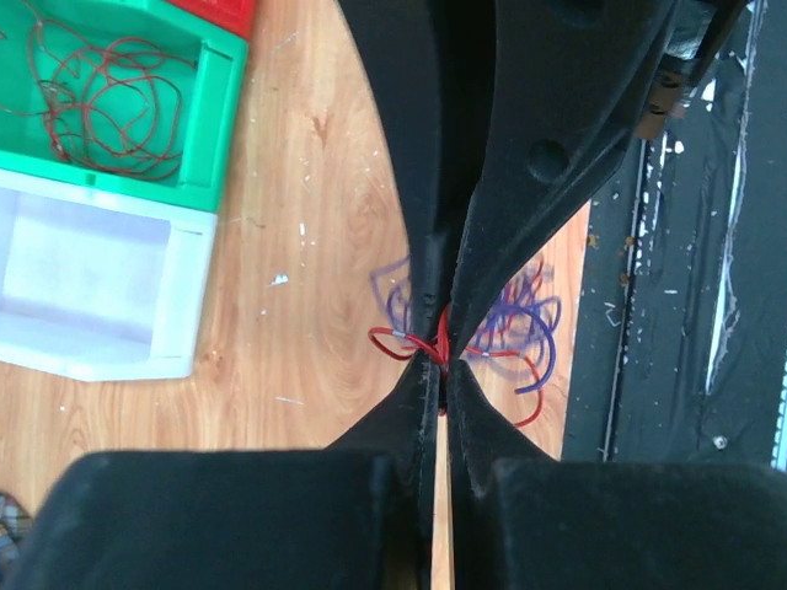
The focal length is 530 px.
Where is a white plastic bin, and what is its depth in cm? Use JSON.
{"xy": [62, 267], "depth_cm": 41.0}
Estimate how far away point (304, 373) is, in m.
0.409
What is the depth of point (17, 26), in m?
0.372
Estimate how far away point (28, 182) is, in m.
0.327
